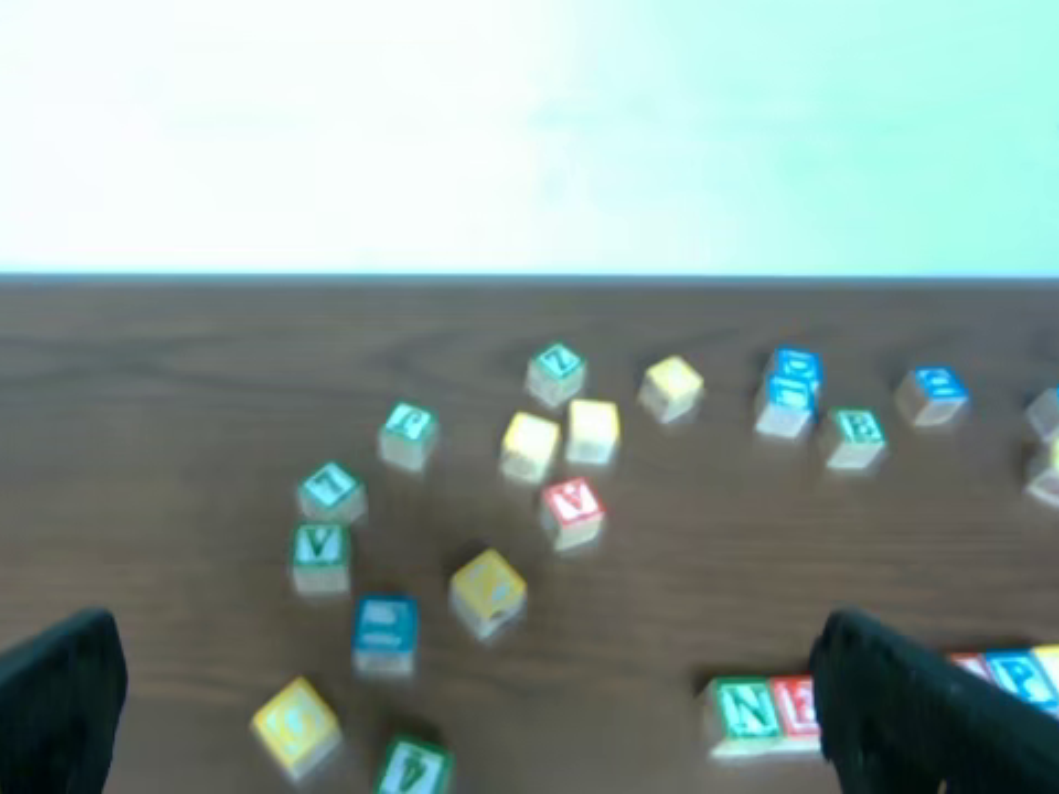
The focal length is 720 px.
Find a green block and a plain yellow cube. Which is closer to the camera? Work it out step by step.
Green block: at (321, 539), depth ~ 40.8 cm
Plain yellow cube: at (592, 448), depth ~ 47.6 cm
Depths: 40.8 < 47.6
Closer: green block
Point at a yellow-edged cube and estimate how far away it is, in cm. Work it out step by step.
Position in the image: (532, 433)
Edge pixels: (517, 480), (538, 417)
Size in pixels = sqrt((538 - 517)**2 + (480 - 417)**2) = 66 px
Real size ~ 4.4 cm
Distance from the camera = focal length * real size / size in pixels = 720 * 4.4 / 66 = 48.0 cm
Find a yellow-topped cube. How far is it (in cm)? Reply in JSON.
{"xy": [296, 726], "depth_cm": 34.2}
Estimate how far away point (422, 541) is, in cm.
44.5
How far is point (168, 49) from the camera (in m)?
0.472
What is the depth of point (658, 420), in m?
0.517
